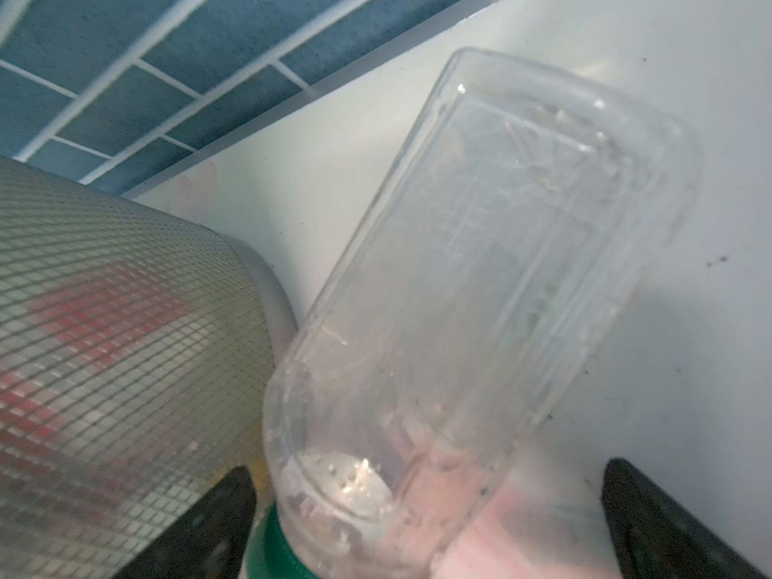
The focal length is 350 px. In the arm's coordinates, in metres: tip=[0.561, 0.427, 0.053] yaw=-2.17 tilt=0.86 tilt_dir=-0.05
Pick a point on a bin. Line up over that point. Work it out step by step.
Bin: pixel (50, 331)
Spot straight below the gripper: (466, 459)
Gap right in the image ~ -0.068 m
Gap up in the image ~ 0.037 m
Image right, in the arm's axes = (cos(yaw), sin(yaw)) = (cos(-2.17), sin(-2.17)) = (-0.564, -0.826)
Image up, in the arm's axes = (-sin(yaw), cos(yaw)) = (0.826, -0.564)
Move = gap right * image right + gap up * image up = -0.068 * (-0.564, -0.826) + 0.037 * (0.826, -0.564) = (0.069, 0.035) m
Target = tip + move = (0.561, 0.427) + (0.069, 0.035) = (0.630, 0.462) m
Length of the move = sqrt(0.069**2 + 0.035**2) = 0.077 m
Lined up to begin with (within 0.02 m)? 0.077 >= 0.02, so no
